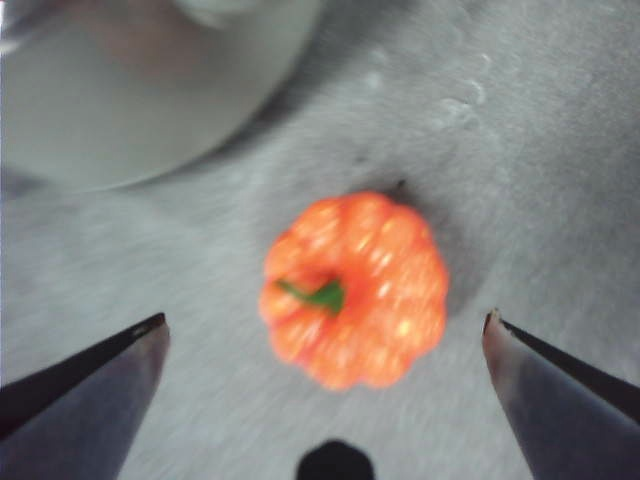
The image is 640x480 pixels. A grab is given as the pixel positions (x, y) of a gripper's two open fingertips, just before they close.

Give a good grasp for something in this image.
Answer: [[306, 200], [406, 378]]

